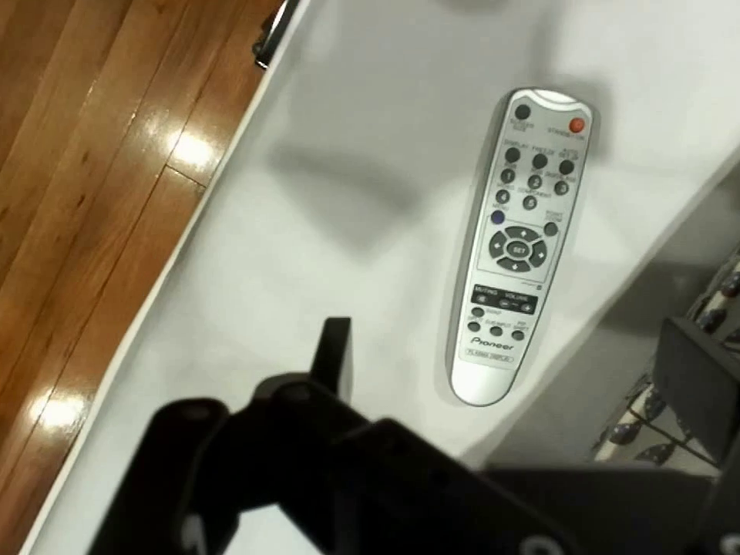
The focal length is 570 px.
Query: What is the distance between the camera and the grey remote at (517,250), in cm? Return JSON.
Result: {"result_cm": 30.0}
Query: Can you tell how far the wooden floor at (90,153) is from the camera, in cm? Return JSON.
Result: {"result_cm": 88.9}
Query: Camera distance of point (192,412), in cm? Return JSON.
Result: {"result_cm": 10.7}
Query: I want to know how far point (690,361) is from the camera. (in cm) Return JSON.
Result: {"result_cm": 13.7}
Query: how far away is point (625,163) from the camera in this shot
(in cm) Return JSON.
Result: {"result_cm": 28.9}
